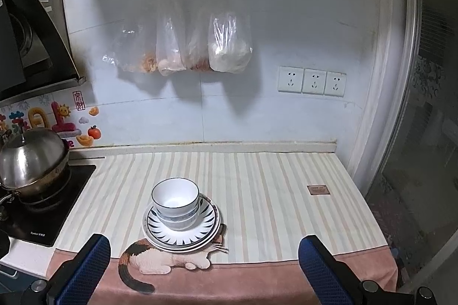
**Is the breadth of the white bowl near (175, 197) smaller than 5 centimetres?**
No

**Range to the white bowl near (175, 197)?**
57.5 centimetres

